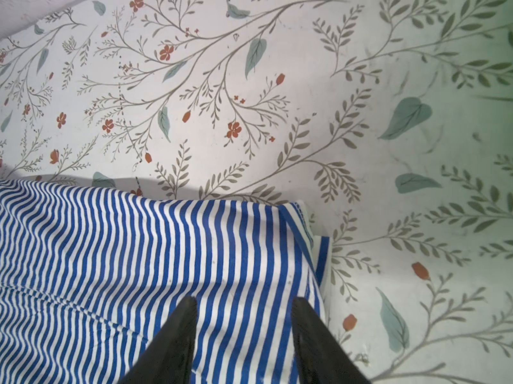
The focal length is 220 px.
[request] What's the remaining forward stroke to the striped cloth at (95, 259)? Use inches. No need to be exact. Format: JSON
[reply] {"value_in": 3}
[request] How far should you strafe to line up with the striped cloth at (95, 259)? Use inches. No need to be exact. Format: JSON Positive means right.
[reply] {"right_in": -5}
